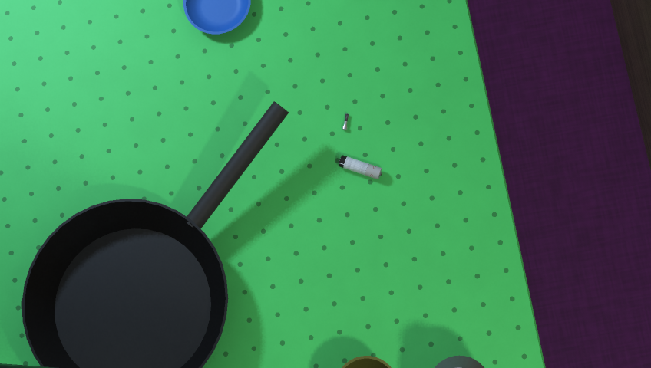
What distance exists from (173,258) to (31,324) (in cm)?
17.9

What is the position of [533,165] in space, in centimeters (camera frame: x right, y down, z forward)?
(33.3, -2.9, 245.0)

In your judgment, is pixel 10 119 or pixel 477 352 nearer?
pixel 477 352

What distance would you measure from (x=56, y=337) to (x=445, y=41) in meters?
0.577

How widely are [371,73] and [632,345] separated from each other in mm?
784

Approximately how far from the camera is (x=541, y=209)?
243.3 cm

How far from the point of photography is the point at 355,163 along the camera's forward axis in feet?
5.869

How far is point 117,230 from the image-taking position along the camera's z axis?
5.938 feet

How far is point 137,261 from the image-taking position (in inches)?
70.84

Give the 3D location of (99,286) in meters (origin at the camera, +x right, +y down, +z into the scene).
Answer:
(-0.265, 0.120, 1.797)

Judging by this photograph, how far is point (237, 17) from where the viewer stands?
1.855 m

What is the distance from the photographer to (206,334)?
1.764 meters

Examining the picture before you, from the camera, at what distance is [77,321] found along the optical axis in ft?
5.874

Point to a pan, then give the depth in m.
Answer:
[135, 280], 1.795 m

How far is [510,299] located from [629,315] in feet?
2.257

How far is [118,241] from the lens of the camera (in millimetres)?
1808
